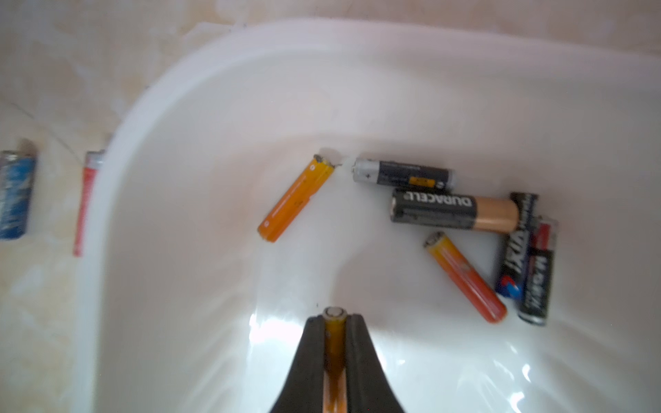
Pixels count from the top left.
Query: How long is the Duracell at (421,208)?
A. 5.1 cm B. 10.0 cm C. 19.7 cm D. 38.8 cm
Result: A
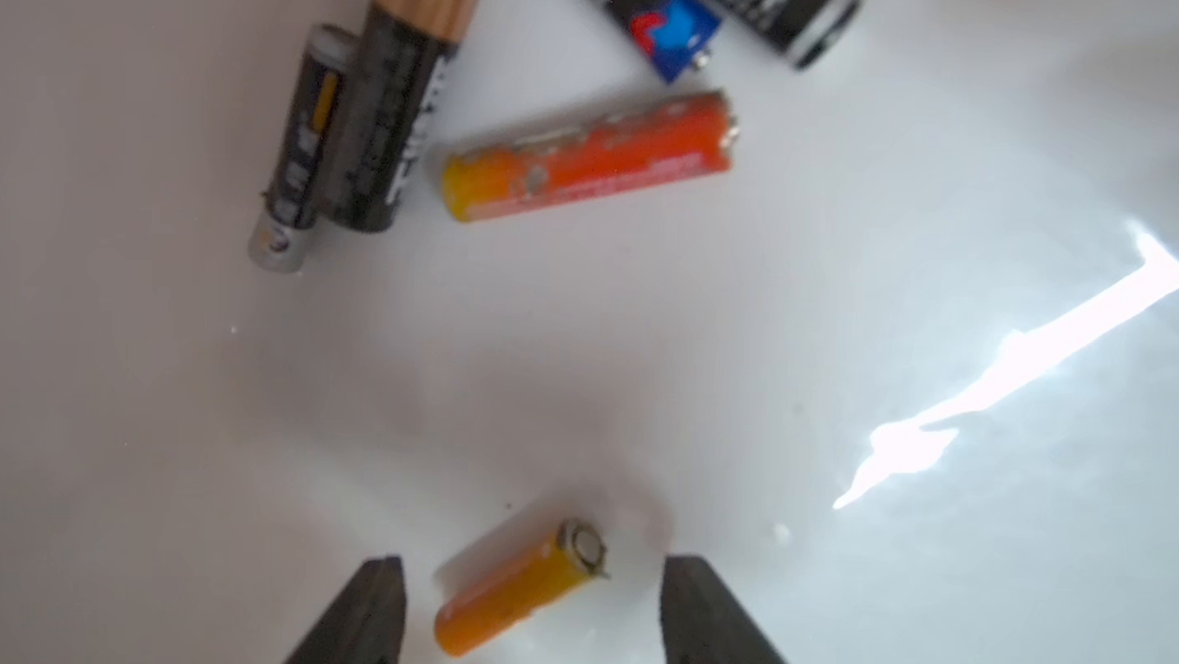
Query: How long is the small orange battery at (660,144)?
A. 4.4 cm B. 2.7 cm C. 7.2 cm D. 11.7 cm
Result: A
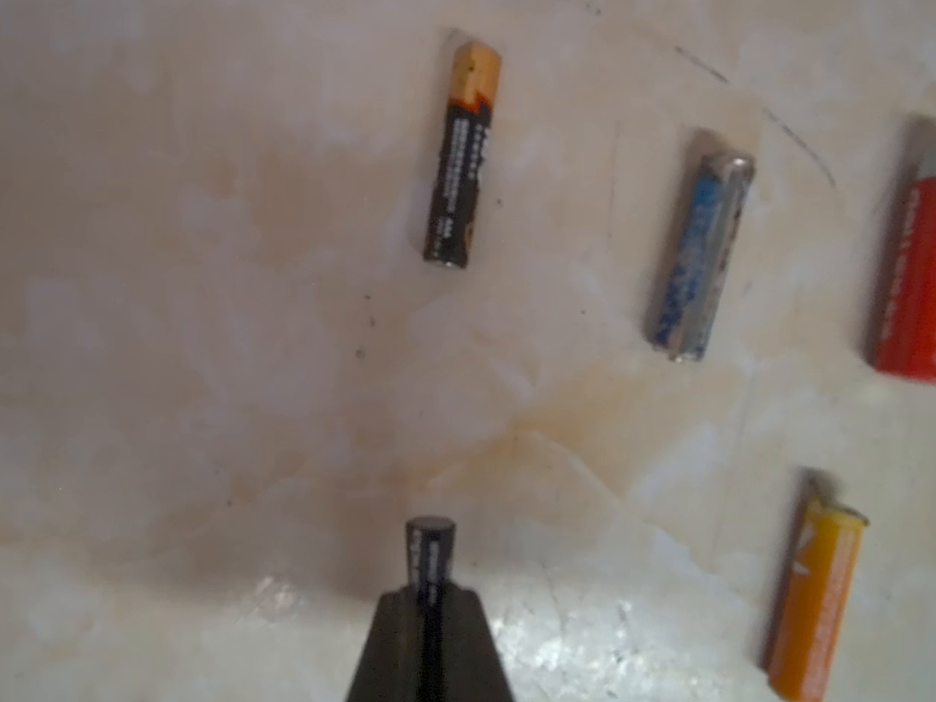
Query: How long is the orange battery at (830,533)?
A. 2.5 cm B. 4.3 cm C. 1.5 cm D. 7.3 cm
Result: B
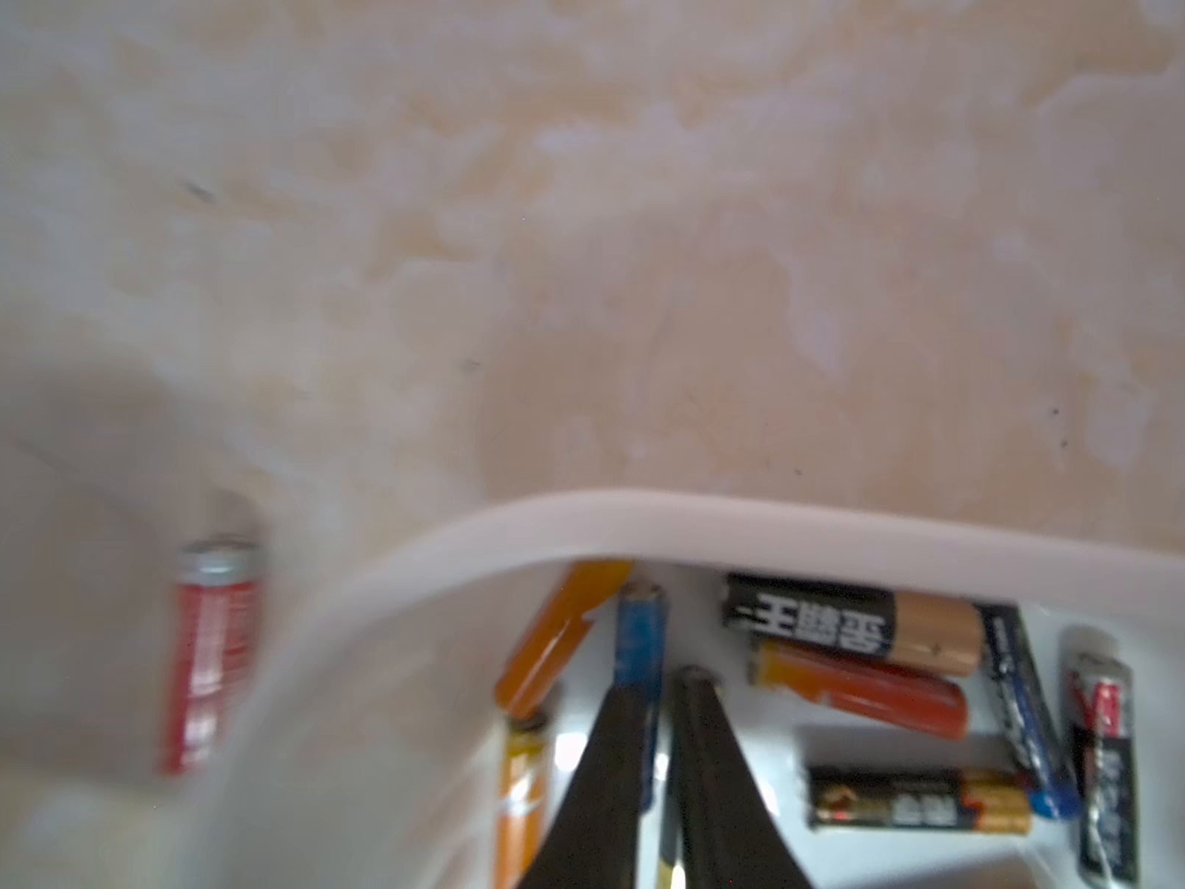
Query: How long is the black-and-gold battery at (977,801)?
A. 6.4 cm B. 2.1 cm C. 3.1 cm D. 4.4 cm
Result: D
